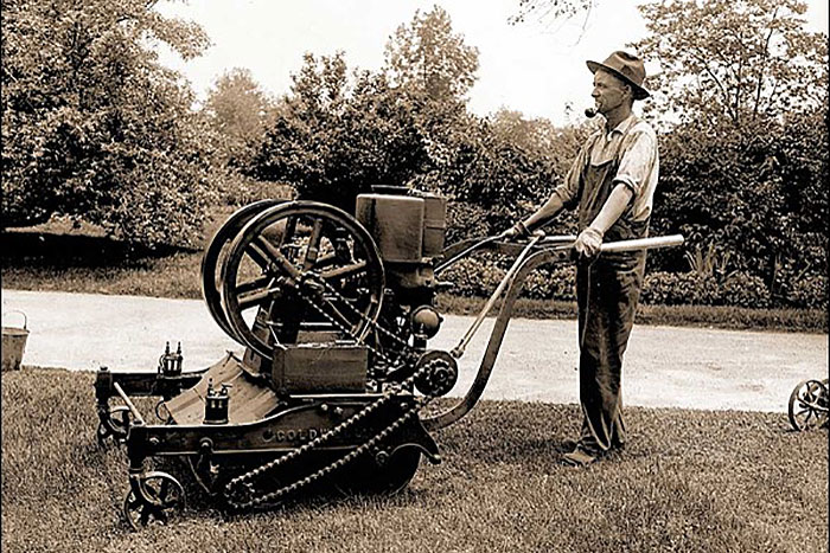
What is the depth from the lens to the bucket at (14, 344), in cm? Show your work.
Edge pixels: (16, 309), (14, 370)
Physical size parallel to the image plane: about 30.5 cm
Size in pixels = sqrt((16 - 14)^2 + (370 - 309)^2) = 61 px
Focal length: about 1130 px
Depth = focal length * physical size / size in pixels = 1130 * 30.5 / 61 = 565.0 cm
